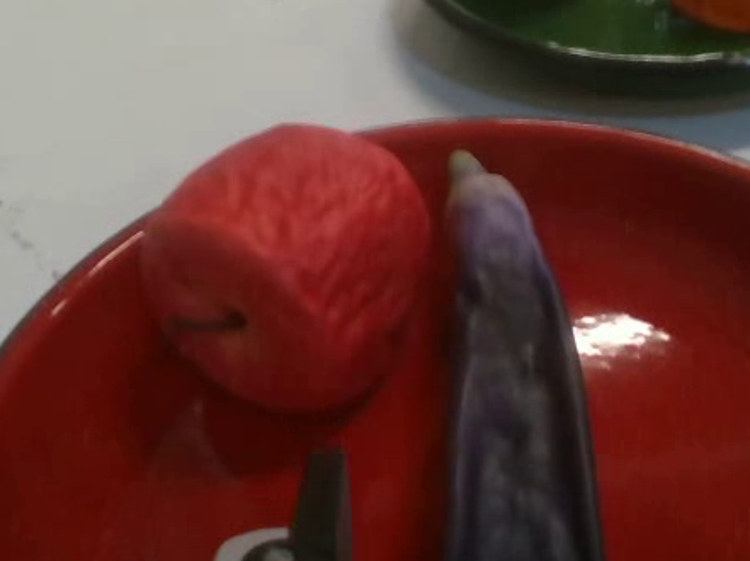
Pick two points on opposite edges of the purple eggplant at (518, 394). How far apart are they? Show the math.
Physical span ≈ 3.0 cm
Edge pixels: (454, 394), (585, 394)
Span in the image = 585 − 454 = 131 px
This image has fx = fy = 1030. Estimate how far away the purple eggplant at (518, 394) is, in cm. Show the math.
Depth = focal length × physical span ÷ span in the image = 1030 × 3.0 ÷ 131 = 23.6 cm
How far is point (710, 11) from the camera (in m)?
0.411
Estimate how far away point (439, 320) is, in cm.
30.0
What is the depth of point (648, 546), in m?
0.240
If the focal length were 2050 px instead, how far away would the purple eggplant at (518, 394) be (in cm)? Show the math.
Depth = focal length × physical span ÷ span in the image = 2050 × 3.0 ÷ 131 = 46.9 cm
